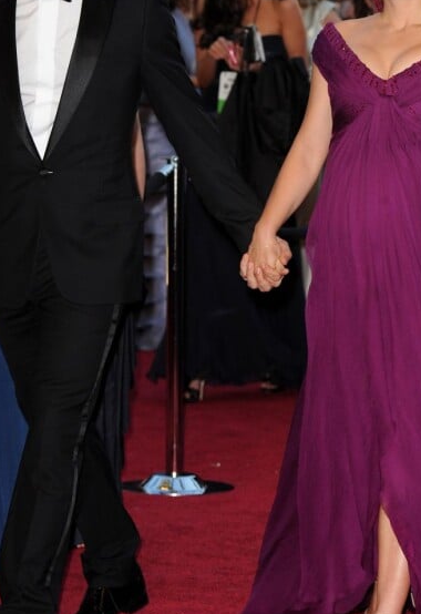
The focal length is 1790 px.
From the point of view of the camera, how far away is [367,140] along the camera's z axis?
173 inches

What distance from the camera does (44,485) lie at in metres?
4.23

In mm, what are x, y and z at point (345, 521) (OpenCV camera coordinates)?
(334, 531, 4459)

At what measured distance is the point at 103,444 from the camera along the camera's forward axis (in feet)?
16.6

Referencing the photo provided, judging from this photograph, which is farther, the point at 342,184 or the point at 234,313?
the point at 234,313

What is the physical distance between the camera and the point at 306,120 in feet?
15.1

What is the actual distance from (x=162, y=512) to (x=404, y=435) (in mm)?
2006

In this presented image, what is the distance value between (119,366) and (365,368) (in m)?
0.95

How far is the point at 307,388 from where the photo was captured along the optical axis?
15.0 ft

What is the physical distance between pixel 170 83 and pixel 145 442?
11.0 feet

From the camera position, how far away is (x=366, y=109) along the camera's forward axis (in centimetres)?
440

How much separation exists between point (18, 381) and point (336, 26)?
1.22 m

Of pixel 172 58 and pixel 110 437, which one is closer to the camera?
pixel 172 58

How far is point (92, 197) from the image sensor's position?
427 cm

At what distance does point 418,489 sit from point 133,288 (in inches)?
33.1

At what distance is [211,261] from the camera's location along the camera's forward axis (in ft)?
27.9

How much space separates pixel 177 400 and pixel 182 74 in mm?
2499

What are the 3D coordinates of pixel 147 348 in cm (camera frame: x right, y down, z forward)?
(-34, 23, 982)

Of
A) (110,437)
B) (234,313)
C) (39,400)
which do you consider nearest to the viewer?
(39,400)

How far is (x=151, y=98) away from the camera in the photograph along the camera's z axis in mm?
4360

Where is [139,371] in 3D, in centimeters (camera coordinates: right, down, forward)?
(-37, 34, 932)

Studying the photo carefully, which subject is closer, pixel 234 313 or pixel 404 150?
pixel 404 150

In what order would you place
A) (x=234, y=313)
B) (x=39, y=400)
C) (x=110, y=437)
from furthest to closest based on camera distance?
(x=234, y=313) → (x=110, y=437) → (x=39, y=400)
